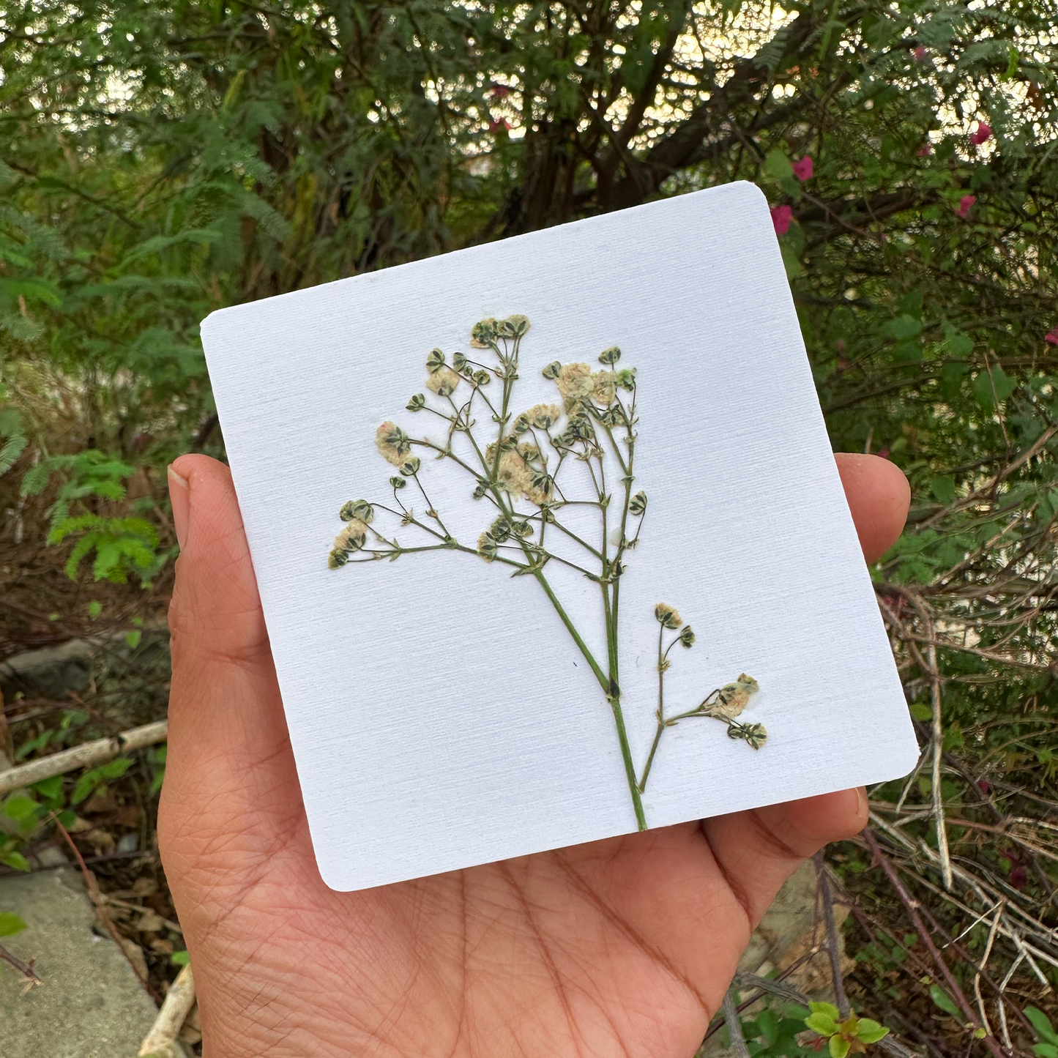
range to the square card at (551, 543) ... 23.9 centimeters
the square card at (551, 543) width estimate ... 10.6 centimeters
